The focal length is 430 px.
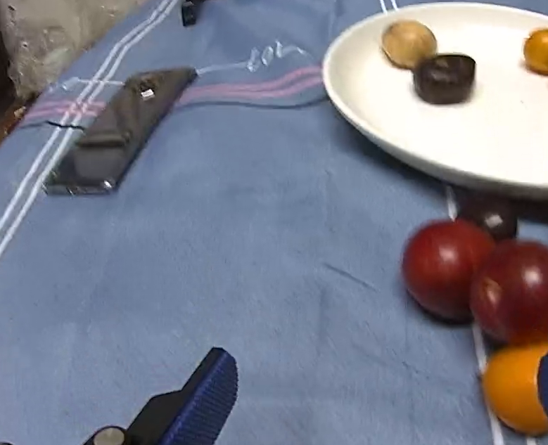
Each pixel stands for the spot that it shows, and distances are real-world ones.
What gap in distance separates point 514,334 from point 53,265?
25.0cm

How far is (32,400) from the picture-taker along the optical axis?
18.1cm

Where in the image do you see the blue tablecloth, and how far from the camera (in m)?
(244, 295), 0.202 m

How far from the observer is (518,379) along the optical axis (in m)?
0.12

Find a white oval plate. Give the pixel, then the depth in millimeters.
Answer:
(526, 139), 234 millimeters

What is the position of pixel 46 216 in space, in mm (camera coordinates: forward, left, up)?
(280, 166, 5)

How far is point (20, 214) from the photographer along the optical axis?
0.940ft

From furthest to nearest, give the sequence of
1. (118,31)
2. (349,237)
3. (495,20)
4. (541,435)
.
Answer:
(118,31), (495,20), (349,237), (541,435)

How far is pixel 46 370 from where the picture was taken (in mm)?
193

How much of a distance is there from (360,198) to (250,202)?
0.204 feet

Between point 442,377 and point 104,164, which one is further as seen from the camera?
point 104,164

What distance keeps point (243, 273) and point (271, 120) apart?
129 mm

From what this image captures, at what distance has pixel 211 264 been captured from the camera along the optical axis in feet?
0.72

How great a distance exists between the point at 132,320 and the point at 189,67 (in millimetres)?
254

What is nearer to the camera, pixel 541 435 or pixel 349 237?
pixel 541 435

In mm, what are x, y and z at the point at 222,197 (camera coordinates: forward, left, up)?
(253, 30, 14)

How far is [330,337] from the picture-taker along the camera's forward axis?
17.7cm

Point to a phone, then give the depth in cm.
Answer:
(122, 130), 32.2 cm

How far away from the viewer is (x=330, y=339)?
176mm

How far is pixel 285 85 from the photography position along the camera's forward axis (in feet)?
1.07
